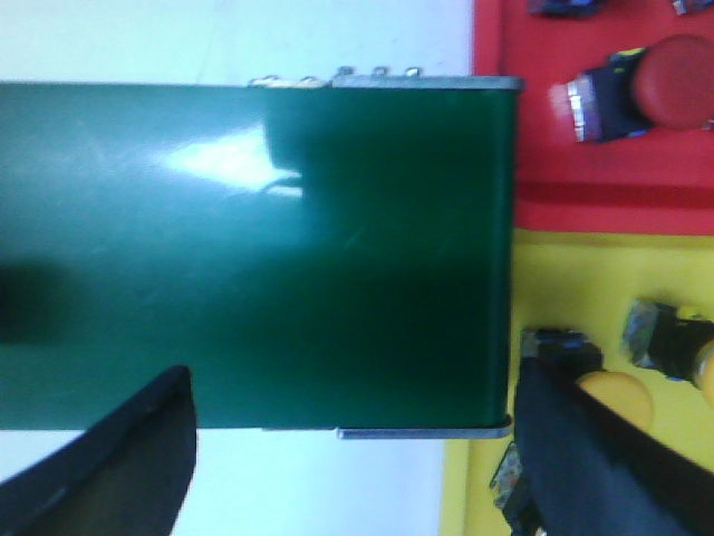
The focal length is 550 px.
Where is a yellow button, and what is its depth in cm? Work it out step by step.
Position in the image: (620, 391)
Opposite edges: (593, 372), (653, 414)
Size in the image = sqrt((653 - 593)^2 + (414 - 372)^2) = 73 px
Actual size: about 3.1 cm
Distance = focal length * actual size / size in the image = 550 * 3.1 / 73 = 23.4 cm
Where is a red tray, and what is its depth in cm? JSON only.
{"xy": [648, 184], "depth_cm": 30.1}
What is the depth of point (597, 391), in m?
0.239
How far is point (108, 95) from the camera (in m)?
0.213
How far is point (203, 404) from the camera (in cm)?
23.7
